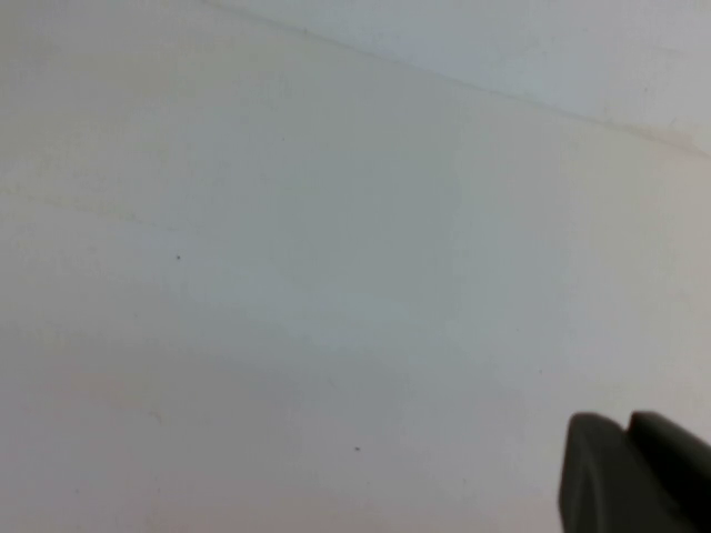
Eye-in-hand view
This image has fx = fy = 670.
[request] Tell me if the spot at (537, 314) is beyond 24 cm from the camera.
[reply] yep
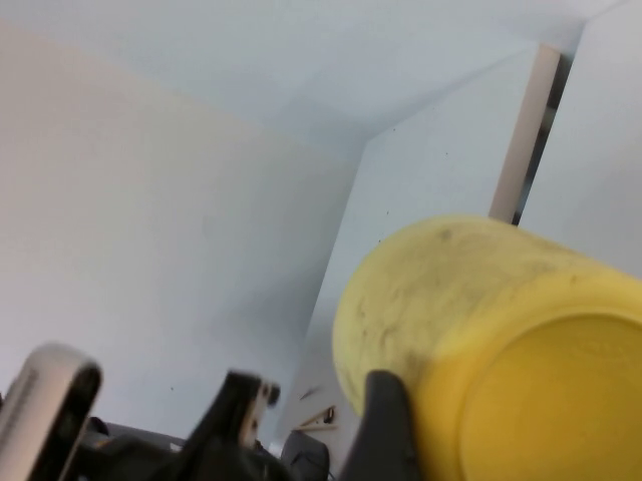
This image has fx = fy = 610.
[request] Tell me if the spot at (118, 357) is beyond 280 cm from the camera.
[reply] nope
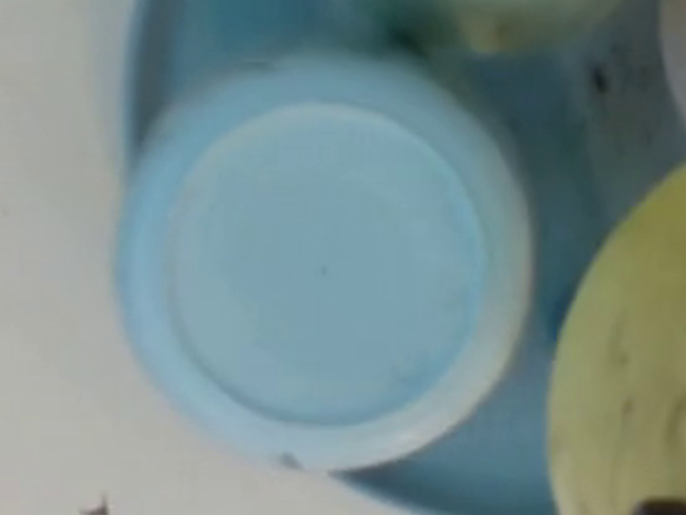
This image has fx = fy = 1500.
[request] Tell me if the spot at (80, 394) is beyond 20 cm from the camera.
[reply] yep
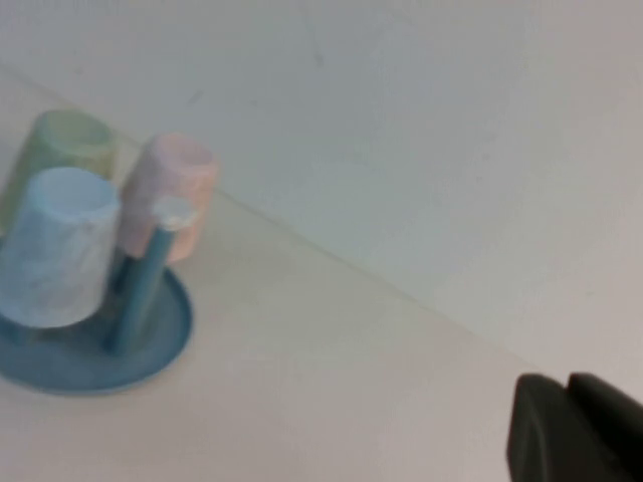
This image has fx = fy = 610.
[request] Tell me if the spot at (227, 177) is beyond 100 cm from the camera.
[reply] nope
